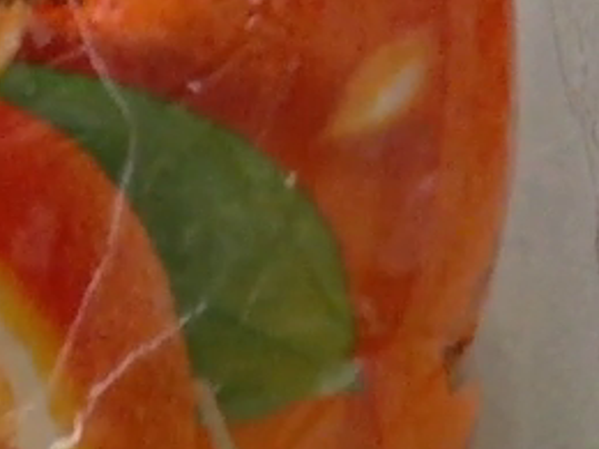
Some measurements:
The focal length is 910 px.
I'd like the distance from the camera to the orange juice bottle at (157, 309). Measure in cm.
~6.1 centimetres
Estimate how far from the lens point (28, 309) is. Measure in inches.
~2.4 inches
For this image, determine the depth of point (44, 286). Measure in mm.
~60 millimetres
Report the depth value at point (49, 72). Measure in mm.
~61 millimetres
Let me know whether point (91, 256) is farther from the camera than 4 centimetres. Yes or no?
Yes
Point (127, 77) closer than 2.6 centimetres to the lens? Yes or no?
No
